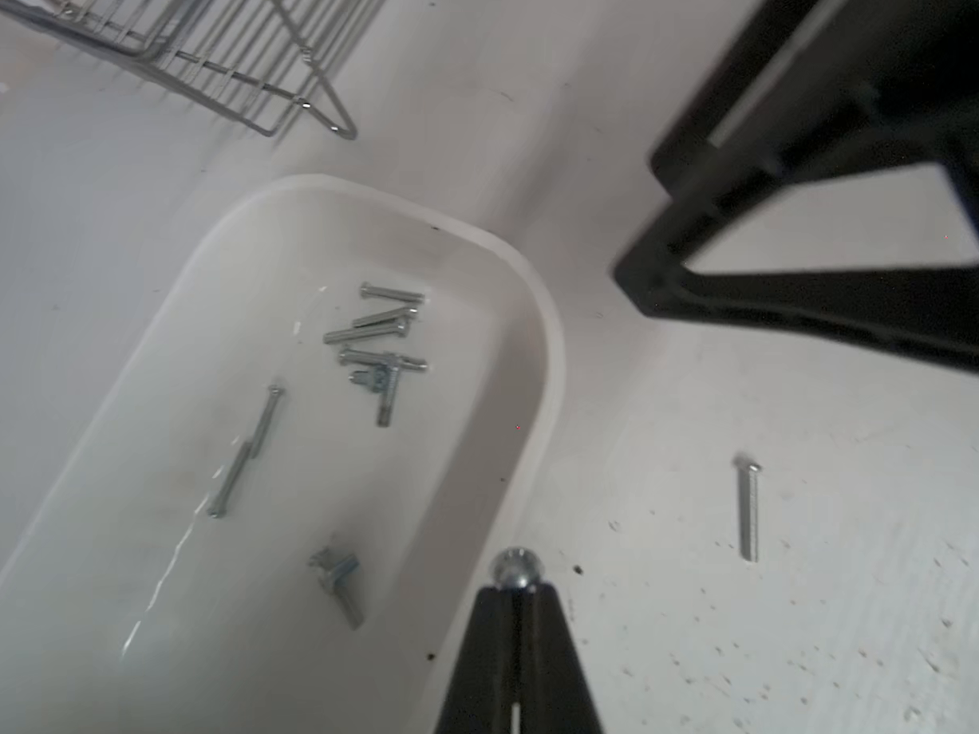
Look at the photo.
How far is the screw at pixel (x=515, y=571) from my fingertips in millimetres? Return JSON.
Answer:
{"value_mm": 5}
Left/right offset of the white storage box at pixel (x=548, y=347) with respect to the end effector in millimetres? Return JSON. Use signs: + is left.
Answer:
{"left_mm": -10}
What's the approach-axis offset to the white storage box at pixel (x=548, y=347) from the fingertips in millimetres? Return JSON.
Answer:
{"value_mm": 85}
